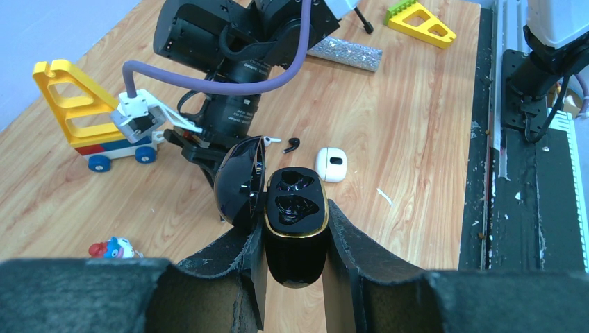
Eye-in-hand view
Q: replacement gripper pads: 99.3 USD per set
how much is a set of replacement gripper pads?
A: A set of replacement gripper pads costs 99.3 USD.
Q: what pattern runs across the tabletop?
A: light wood grain
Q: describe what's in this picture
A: A gripper holds an open glossy black case with gold trim above a wooden table, with a robot arm, a small white case and some colorful toys around it.
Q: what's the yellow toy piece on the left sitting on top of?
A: a toy base with blue wheels
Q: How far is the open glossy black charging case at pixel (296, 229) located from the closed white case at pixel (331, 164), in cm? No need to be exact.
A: 34
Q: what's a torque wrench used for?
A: It tightens a bolt or nut to a specific torque.
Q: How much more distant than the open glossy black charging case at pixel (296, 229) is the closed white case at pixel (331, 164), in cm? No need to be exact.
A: 33
